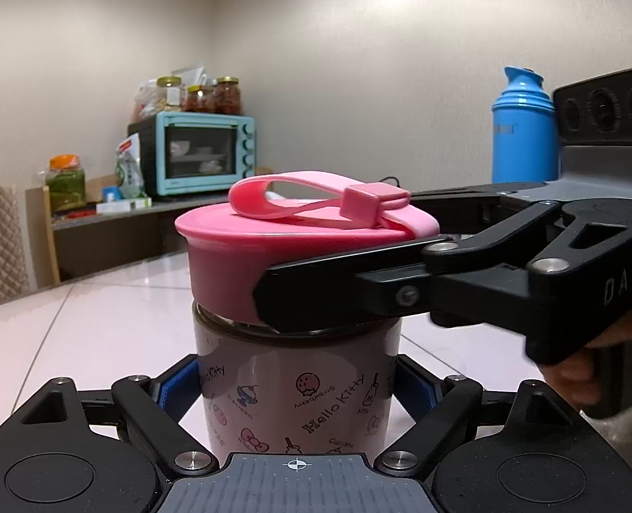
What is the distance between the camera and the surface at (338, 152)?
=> 1.172 m
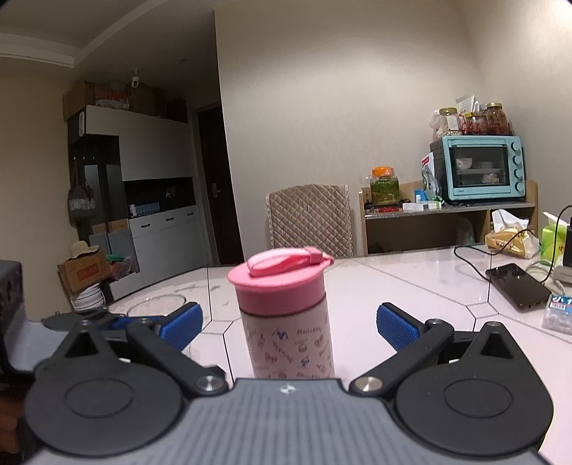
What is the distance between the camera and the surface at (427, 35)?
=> 1.099 m
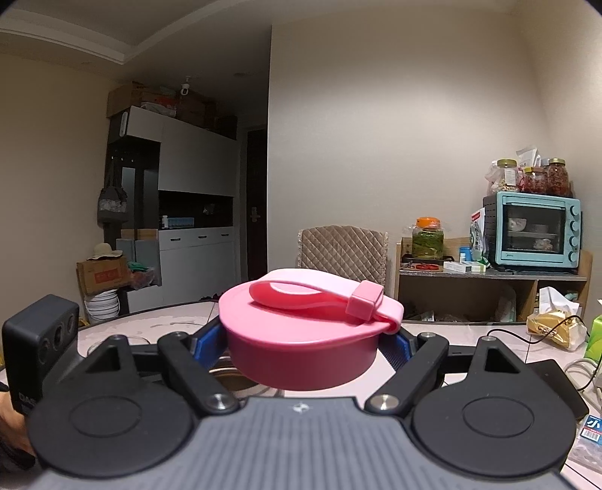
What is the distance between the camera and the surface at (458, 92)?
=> 1.094 m
